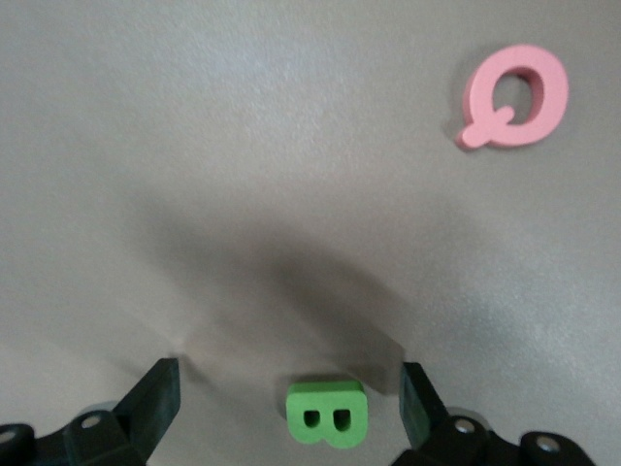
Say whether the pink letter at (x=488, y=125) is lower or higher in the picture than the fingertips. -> Higher
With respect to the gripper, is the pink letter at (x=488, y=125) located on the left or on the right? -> Right
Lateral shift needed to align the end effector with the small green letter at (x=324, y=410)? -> Right by 15 mm
